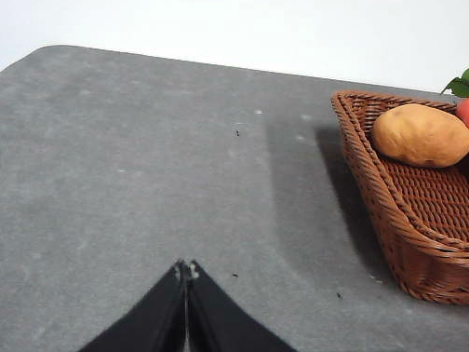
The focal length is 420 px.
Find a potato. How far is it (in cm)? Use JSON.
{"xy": [414, 133], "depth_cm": 42.0}
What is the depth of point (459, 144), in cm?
41.8
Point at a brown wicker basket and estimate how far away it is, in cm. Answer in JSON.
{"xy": [445, 197], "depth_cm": 40.2}
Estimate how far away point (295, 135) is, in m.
0.517
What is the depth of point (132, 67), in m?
0.680
